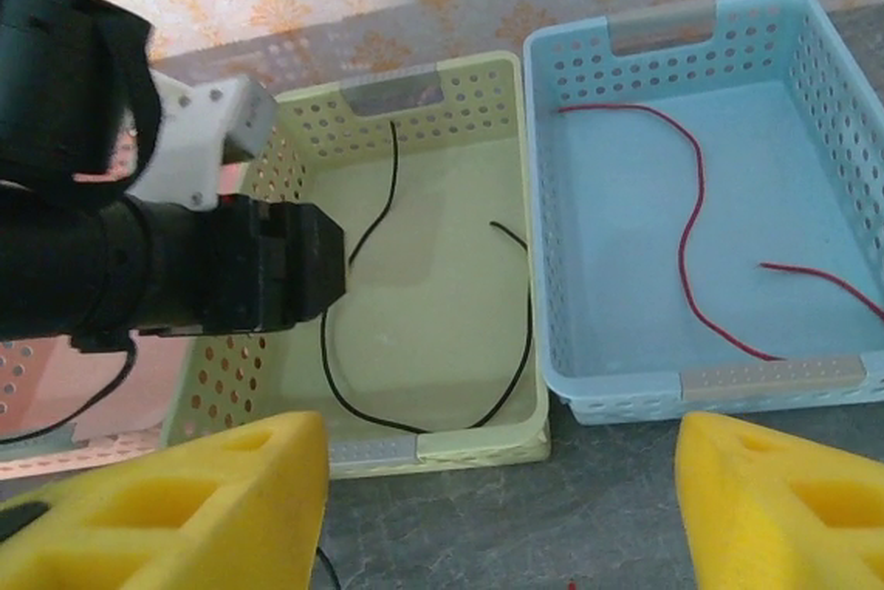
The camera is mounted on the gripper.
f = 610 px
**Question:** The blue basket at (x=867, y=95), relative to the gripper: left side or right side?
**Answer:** Right.

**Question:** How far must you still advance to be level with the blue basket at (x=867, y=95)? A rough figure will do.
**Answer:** 11 in.

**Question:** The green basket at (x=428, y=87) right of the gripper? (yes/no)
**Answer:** No.

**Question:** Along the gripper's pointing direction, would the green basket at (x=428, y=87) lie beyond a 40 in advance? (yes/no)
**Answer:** No.

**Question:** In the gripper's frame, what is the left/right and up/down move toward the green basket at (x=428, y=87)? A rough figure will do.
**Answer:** Left 2 in, then down 2 in.

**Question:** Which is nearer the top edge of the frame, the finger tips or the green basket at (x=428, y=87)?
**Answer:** The green basket at (x=428, y=87).

